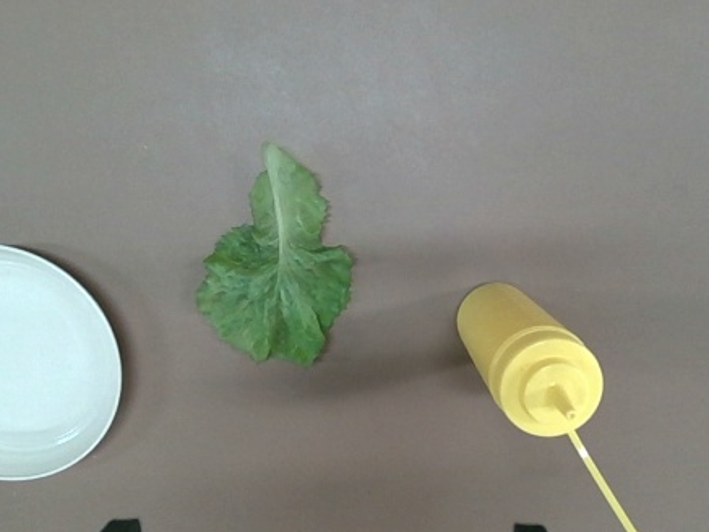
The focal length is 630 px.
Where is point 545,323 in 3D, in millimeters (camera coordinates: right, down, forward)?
(119, 36, 384)

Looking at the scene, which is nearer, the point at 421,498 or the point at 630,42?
the point at 630,42

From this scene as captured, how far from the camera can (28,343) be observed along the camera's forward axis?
522 millimetres

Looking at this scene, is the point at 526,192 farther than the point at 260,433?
No

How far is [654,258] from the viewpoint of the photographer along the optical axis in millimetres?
508

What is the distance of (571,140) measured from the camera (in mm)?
495

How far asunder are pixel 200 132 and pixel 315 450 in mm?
280

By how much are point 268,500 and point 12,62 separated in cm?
40.9

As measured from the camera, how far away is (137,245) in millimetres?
515

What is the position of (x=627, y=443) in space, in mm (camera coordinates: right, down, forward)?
(240, 156, 533)

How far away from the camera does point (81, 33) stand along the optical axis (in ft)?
1.602

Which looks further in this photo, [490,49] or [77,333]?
[77,333]

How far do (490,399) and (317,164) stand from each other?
245 millimetres

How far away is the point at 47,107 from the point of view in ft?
1.633

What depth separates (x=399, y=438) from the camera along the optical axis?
537 mm

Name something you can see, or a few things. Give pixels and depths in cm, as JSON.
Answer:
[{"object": "lettuce", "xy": [278, 273], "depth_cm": 49.8}, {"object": "mustard bottle", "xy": [536, 365], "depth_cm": 35.1}]

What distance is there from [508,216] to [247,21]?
25.0cm

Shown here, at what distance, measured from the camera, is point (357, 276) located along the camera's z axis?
1.693ft
